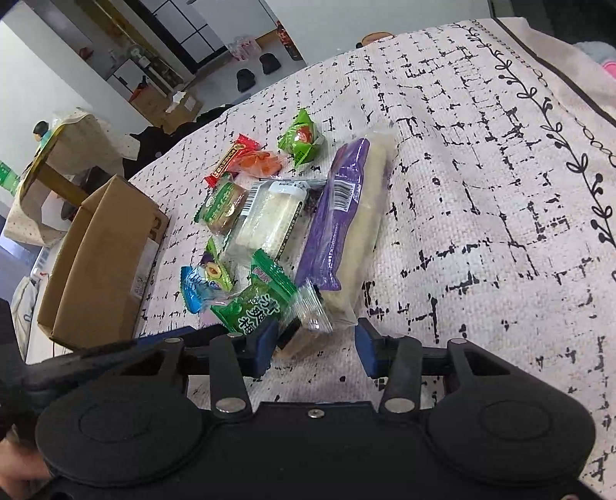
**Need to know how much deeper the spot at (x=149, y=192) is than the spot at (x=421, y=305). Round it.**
29 cm

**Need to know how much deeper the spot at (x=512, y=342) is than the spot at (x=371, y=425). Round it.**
6 cm

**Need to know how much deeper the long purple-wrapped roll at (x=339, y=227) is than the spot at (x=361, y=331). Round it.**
5 cm

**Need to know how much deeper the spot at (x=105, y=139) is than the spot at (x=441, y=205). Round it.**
68 cm

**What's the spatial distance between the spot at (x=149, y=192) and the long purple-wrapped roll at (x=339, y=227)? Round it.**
41 cm

